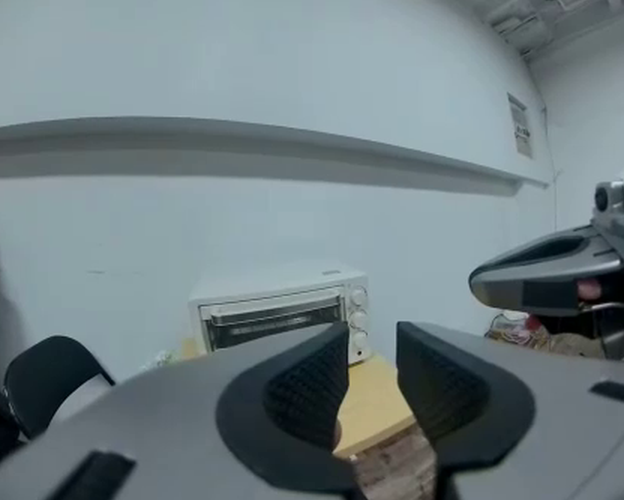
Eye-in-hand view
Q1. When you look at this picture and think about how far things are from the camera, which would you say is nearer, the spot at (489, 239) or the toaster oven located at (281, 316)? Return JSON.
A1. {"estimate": "toaster oven located at (281, 316)"}

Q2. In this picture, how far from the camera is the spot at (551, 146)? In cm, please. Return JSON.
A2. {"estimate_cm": 133.3}

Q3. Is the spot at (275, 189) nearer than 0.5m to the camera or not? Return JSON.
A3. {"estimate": false}

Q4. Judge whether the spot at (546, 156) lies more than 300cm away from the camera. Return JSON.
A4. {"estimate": false}

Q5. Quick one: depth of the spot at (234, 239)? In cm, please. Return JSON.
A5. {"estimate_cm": 89.4}

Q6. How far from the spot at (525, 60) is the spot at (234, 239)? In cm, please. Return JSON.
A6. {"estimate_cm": 342.1}

